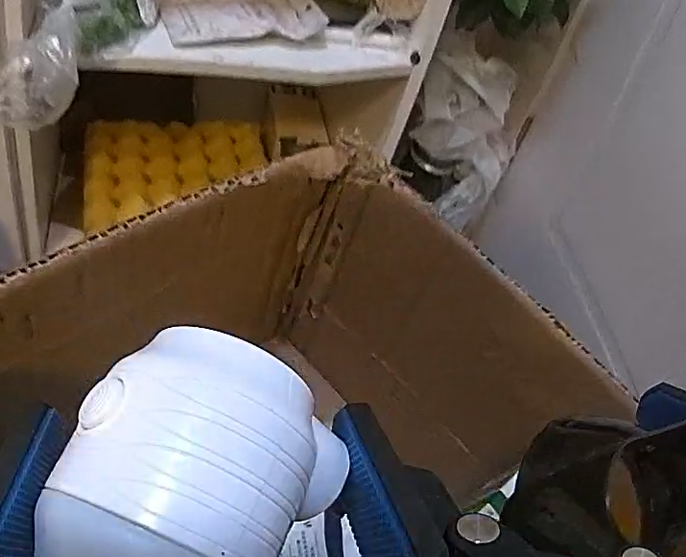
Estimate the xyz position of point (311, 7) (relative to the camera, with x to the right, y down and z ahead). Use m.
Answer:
(-0.026, -0.339, 0.691)

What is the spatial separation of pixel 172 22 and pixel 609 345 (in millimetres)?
771

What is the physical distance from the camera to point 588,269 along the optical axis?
0.91 meters

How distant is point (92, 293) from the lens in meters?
0.20

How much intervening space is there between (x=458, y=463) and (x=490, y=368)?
0.07 meters

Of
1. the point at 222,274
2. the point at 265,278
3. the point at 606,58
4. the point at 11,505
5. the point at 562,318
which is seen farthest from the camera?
the point at 562,318

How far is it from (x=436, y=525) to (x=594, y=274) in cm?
90.3

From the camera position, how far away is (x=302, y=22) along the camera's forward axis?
0.68 meters

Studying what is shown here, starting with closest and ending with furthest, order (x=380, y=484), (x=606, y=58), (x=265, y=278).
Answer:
(x=380, y=484) → (x=265, y=278) → (x=606, y=58)

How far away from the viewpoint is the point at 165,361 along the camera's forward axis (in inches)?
3.79

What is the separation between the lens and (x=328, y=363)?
348mm

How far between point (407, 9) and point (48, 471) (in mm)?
727

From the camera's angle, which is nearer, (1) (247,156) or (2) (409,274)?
(2) (409,274)

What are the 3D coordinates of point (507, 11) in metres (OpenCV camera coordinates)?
(0.243, -0.355, 0.737)

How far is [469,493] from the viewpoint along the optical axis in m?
0.30

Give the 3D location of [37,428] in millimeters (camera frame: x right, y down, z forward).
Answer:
(-54, 28, 94)

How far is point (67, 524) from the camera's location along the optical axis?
77 millimetres

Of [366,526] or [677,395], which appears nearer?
[366,526]

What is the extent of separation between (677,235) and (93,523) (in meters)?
0.84

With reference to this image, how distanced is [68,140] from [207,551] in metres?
0.94

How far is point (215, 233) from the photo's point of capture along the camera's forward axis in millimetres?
234

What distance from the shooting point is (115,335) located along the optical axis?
23.2 centimetres

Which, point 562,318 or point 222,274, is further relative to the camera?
point 562,318
